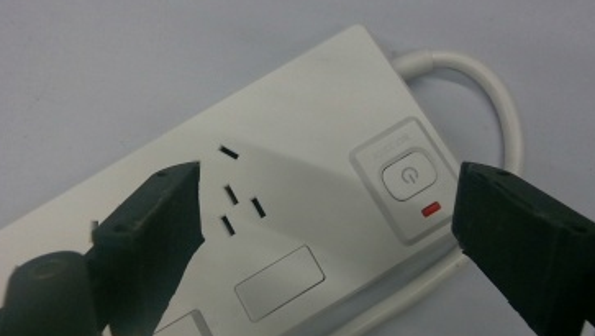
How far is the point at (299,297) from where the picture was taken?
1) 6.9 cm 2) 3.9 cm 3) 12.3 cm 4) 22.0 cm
3) 12.3 cm
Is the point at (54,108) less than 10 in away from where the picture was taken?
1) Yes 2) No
1) Yes
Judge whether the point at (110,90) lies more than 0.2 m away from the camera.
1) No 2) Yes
1) No
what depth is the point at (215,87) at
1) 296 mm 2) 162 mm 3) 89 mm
2) 162 mm
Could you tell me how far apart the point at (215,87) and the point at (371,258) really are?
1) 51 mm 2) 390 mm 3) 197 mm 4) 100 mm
4) 100 mm
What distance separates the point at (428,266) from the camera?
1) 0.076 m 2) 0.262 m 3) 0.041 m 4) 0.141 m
4) 0.141 m
